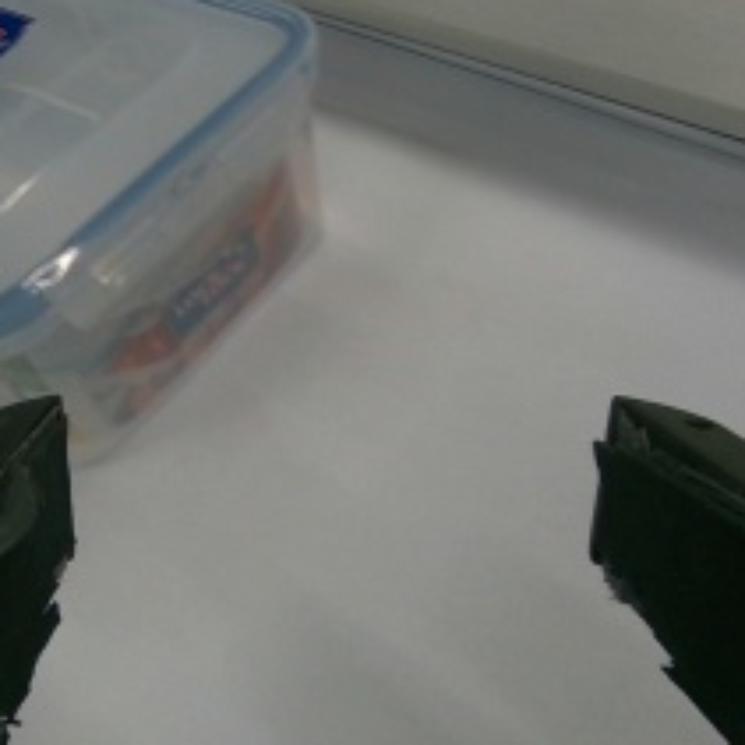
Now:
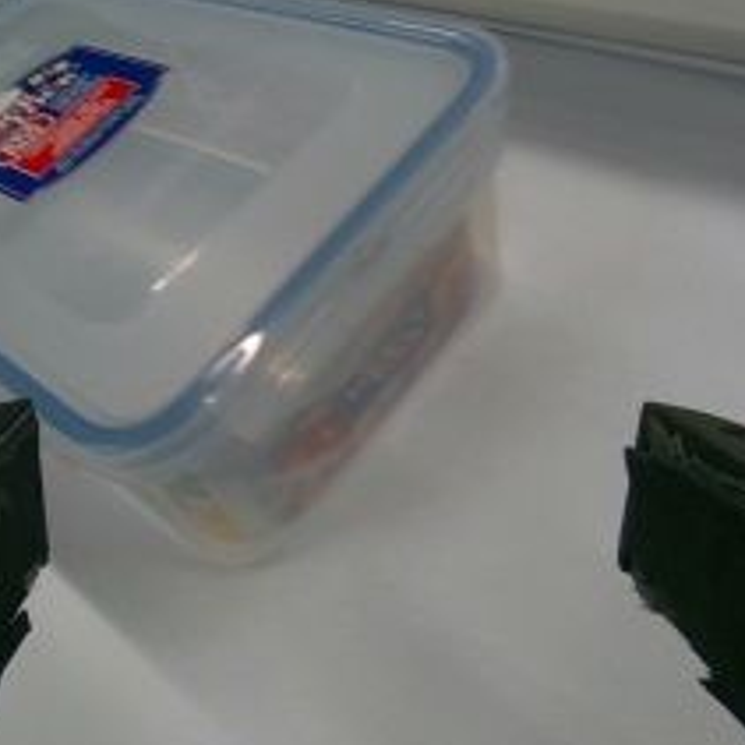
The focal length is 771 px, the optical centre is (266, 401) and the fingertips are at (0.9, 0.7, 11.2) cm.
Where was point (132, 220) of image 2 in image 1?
out of view
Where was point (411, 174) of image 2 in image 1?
[234, 123]
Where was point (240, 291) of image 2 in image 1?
[78, 203]
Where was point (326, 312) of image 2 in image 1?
[149, 224]
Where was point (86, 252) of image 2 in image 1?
out of view
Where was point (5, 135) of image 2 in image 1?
out of view
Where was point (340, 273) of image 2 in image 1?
[162, 192]
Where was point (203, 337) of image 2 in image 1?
[41, 239]
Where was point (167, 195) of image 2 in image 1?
[20, 126]
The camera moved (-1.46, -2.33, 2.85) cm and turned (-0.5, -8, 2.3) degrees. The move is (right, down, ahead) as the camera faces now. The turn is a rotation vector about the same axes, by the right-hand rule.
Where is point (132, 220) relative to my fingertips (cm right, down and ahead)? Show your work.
Match in image 1: out of view, so can't triangulate
Estimated depth ≈ 16.4 cm
Right of the camera = (x - centre x) · depth / focal length = (132 - 266) · 16.4 / 771 = -2.9 cm
Down from the camera = (y - centre y) · depth / focal length = (220 - 401) · 16.4 / 771 = -3.9 cm
From the fingertips = (right, down, depth) - fingertips = (-2.9, -3.9, 16.4) - (0.9, 0.7, 11.2) = (-3.8, -4.6, 5.2) cm
Would the fingertips close on that exact spot? no
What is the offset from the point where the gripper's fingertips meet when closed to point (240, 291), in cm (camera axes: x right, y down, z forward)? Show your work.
Match in image 1: (78, 203)
Lens distortion: small
Without the rotation = (78, 203) rotated by (0.5, 8, -2.3) degrees = (181, 206)
Disparity in y = 206 - 291 = -85 px
Pixels from centre = 206 - 401 = -195 px
Depth = (focal length · move down - pixels from centre · move ahead) / disparity = (771 · (-2.33) - (-195) · 2.85) / (-85) = (-1796.43 - (-555.75)) / (-85) = -1240.68 / (-85) = 14.6 cm
Right of the camera = (x - centre x) · depth / focal length = (240 - 266) · 14.6 / 771 = -0.5 cm
Down from the camera = (y - centre y) · depth / focal length = (291 - 401) · 14.6 / 771 = -2.1 cm
From the fingertips = (right, down, depth) - fingertips = (-0.5, -2.1, 14.6) - (0.9, 0.7, 11.2) = (-1.4, -2.8, 3.4) cm
Would the fingertips close on that exact spot? no
